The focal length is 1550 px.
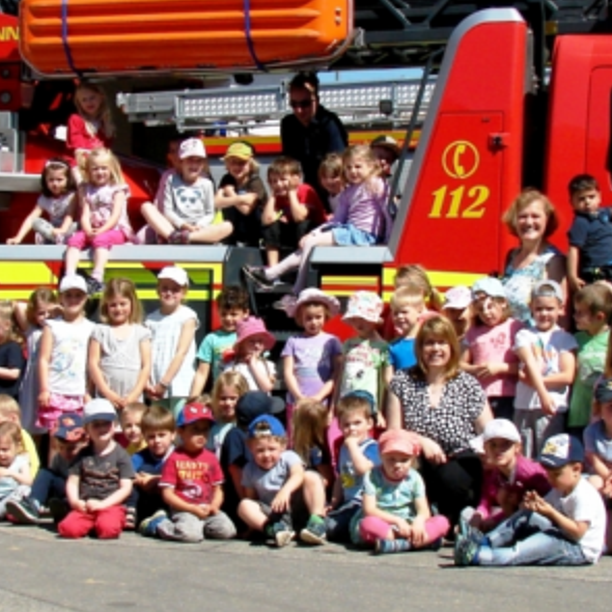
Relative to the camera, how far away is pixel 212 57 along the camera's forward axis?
10560mm

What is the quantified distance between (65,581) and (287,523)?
1544 millimetres

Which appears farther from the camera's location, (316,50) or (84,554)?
(316,50)

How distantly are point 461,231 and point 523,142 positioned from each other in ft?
2.32

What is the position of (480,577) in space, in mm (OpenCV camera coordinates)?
(855, 1333, 7618)

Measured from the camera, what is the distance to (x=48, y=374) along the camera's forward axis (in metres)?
9.78

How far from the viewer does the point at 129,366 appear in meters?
9.72

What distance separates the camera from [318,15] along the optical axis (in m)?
10.3

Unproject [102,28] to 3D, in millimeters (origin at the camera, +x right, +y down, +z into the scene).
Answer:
(-1409, -1927, 10692)

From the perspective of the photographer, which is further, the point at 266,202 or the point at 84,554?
the point at 266,202

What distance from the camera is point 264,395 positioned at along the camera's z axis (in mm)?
9039

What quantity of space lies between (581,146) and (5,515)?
4.18 meters

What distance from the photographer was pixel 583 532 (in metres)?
7.88

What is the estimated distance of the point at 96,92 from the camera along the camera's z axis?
1101 cm

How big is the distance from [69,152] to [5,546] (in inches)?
144

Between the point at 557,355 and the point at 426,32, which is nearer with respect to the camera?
the point at 557,355

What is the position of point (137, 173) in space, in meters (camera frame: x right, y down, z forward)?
(-1.27, -1.01, 11.71)

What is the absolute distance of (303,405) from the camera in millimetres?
8910

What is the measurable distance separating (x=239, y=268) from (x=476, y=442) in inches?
88.4

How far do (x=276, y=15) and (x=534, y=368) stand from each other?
3.18m

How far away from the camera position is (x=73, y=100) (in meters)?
11.4
